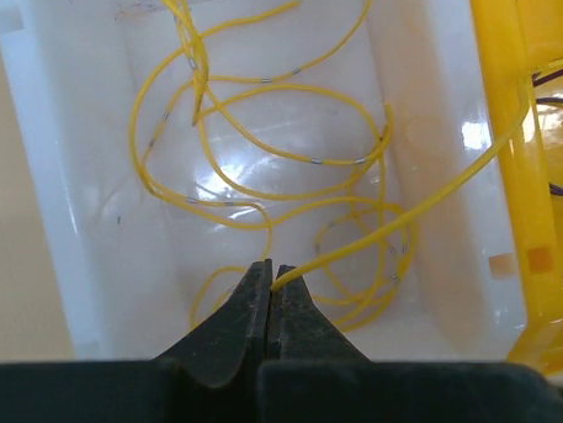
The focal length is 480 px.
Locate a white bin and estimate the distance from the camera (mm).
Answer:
(35, 164), 122 mm

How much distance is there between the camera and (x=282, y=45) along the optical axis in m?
0.190

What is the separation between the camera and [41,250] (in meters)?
0.199

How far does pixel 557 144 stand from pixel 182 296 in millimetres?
162

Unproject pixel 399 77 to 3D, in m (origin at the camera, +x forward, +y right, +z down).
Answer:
(0.159, 0.039, -0.045)

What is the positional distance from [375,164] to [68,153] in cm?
11.3

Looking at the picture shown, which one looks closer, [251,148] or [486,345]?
[486,345]

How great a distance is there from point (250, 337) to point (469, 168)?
0.068 meters

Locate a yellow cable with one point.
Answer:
[428, 205]

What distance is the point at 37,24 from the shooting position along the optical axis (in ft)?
0.405

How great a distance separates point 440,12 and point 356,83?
0.245ft

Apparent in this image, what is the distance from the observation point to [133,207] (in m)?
0.165

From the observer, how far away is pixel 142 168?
0.604 ft

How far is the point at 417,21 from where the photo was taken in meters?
0.126

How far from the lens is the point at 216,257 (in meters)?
0.194

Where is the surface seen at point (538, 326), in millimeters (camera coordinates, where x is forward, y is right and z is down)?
(120, 66, 29)

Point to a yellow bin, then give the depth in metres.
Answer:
(524, 213), 0.117 metres

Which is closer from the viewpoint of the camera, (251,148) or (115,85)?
(115,85)

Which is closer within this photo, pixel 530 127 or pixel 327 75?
pixel 530 127

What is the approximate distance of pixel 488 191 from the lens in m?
0.116
